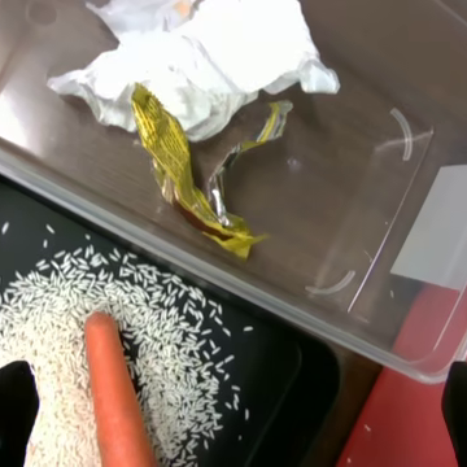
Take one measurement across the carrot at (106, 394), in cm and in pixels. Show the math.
Real span ≈ 2.4 cm
Edge pixels: (92, 399), (133, 387)
Span in the image = √((133 - 92)² + (399 - 387)²) = 43 px
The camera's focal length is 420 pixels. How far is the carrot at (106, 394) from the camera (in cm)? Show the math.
Distance = focal length · real span / span in the image = 420 · 2.4 / 43 = 23.4 cm
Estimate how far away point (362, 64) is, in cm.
29.2
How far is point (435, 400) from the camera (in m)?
0.313
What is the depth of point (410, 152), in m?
0.309
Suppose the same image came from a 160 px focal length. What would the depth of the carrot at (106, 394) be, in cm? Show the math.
Distance = focal length · real span / span in the image = 160 · 2.4 / 43 = 8.9 cm
